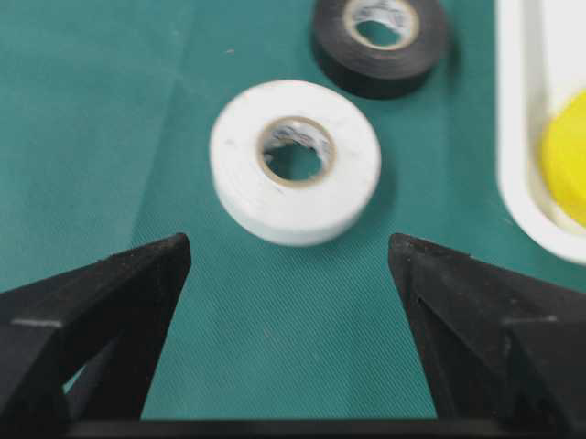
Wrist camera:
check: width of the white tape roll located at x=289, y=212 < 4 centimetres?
No
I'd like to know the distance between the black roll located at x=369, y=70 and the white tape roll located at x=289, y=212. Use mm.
Roughly 86 millimetres
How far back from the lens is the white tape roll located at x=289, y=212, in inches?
Roughly 10.0 inches
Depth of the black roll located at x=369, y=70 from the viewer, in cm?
Roughly 28.7 centimetres
